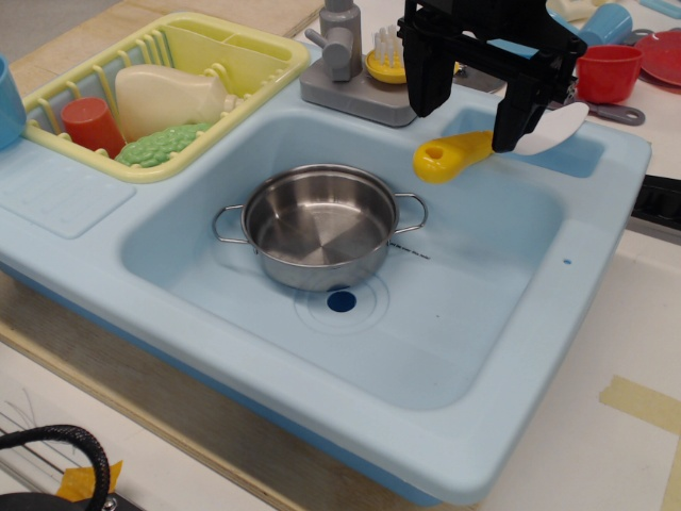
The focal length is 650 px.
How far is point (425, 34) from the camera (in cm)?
33.5
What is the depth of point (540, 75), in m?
0.304
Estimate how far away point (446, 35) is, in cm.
33.5
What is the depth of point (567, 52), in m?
0.291
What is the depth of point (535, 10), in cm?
31.4
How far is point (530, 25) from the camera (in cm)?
30.6
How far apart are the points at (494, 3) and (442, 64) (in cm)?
6.5
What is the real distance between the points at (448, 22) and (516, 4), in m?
0.049
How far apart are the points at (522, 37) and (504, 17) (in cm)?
1.2
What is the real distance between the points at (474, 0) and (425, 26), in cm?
3.9
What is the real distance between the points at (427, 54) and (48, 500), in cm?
27.2
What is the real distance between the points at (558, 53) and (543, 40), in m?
0.010
